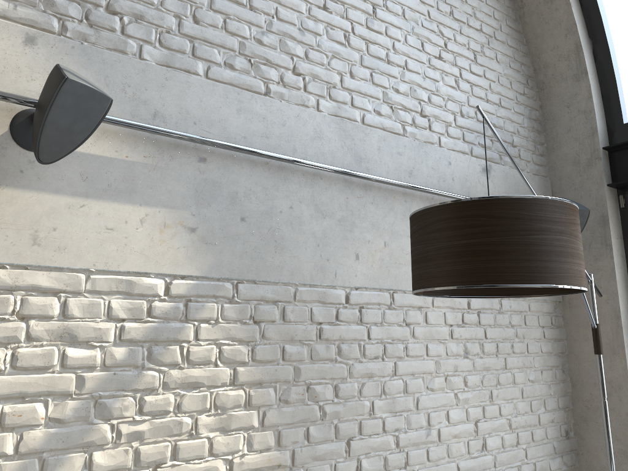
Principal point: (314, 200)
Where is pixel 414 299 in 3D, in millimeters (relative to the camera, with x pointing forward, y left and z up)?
(2608, -485, -477)

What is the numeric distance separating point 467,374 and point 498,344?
0.31 m

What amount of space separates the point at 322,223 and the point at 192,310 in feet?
2.29

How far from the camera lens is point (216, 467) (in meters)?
1.88

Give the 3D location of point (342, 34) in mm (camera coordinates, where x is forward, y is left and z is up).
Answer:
(2653, -139, 809)

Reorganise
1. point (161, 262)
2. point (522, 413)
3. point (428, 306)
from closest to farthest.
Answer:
1. point (161, 262)
2. point (428, 306)
3. point (522, 413)

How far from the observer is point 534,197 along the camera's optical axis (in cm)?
163

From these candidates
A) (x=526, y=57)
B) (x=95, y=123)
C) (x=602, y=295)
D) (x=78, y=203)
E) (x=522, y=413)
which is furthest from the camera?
(x=526, y=57)

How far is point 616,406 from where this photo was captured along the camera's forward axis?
119 inches

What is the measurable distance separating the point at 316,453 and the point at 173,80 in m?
1.55

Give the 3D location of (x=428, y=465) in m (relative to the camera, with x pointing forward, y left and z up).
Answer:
(2.47, -0.52, -1.21)

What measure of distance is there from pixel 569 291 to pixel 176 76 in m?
1.63

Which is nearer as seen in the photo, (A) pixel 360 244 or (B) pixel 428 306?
(A) pixel 360 244

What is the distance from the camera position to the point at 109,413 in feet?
5.63

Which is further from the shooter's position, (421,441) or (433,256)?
(421,441)

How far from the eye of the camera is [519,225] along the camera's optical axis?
1602 millimetres

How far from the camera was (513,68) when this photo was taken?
354 centimetres

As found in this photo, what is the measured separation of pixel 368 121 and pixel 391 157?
0.71 feet

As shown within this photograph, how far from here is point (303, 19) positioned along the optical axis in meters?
2.53

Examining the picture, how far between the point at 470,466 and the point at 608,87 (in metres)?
2.41

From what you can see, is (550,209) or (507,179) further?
(507,179)

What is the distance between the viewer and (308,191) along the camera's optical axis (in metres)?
2.35

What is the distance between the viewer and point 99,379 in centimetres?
172
